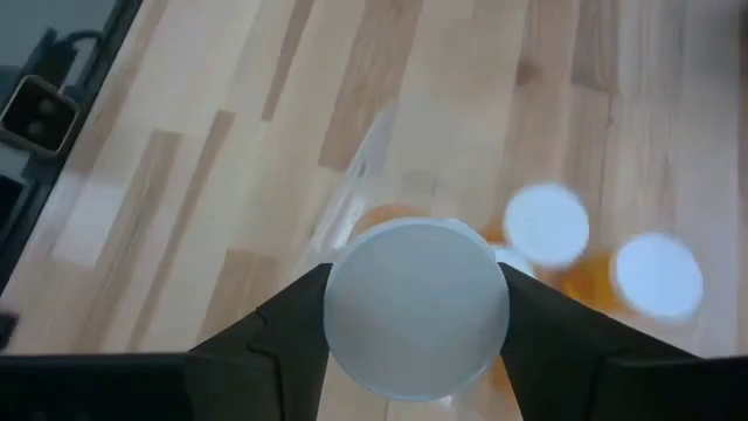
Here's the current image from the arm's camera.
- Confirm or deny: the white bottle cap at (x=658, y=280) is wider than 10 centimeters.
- Nope.
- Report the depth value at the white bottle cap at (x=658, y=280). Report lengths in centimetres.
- From the lens, the white bottle cap at (x=658, y=280) is about 19.3 centimeters away.
